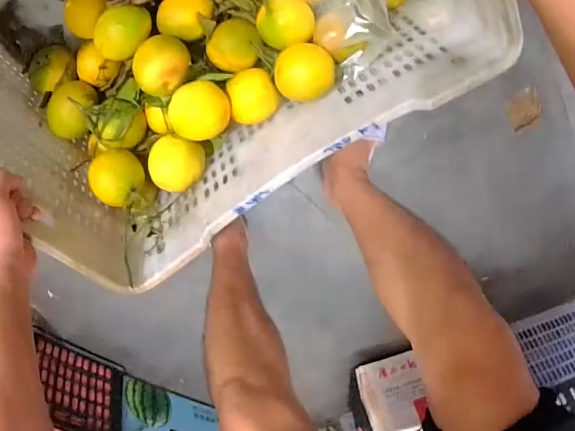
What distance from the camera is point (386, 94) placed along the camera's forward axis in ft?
1.605

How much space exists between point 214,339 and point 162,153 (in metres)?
0.256

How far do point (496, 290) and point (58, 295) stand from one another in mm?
1217

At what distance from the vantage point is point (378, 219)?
0.605 metres

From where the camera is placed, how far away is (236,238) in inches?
29.95

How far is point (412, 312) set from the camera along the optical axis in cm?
48.0

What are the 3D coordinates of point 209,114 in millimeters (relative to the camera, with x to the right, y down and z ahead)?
(-94, -121, 503)

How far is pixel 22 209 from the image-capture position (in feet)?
1.407

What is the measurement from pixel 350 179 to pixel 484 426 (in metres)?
0.477

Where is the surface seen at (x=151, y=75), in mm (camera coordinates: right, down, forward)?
(-167, -173, 494)

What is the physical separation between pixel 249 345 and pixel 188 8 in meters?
0.445

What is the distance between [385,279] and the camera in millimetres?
558

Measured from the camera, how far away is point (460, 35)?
48.2 centimetres

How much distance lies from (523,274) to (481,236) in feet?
0.992

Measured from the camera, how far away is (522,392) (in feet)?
1.122

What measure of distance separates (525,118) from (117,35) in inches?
32.47

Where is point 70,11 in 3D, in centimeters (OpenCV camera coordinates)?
(-29.4, -27.9, 48.4)

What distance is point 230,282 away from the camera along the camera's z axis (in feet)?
2.202
